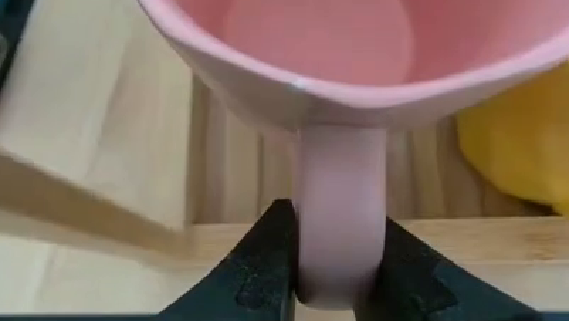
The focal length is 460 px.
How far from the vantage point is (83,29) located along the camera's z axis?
0.219 metres

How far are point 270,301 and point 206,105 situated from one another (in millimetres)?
153

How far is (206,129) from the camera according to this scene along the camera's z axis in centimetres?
20.2

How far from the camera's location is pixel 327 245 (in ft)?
0.261

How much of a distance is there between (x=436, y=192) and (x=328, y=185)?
0.411 ft

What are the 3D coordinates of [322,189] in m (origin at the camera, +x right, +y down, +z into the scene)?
(0.006, 0.005, 0.078)

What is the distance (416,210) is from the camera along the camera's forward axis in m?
0.189

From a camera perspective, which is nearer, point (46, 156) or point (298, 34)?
point (298, 34)

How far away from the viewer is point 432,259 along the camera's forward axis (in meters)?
0.075

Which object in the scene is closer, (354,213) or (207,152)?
(354,213)

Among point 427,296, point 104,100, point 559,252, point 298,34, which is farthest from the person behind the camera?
point 104,100

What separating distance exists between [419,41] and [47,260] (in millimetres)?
165

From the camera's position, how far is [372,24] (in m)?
0.130

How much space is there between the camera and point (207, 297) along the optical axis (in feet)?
0.204

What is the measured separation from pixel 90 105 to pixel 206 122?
55 mm

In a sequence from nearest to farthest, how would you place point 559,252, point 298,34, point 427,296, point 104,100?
point 427,296
point 298,34
point 559,252
point 104,100

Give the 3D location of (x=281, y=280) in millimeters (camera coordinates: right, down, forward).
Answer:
(0, 18, 69)

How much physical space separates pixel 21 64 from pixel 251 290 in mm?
203

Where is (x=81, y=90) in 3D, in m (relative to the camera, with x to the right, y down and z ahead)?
(-0.094, -0.033, 0.210)

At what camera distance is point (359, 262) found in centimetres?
8.0

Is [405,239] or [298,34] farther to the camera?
[298,34]

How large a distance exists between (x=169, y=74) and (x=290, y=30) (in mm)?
96

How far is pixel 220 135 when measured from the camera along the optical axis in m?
0.201
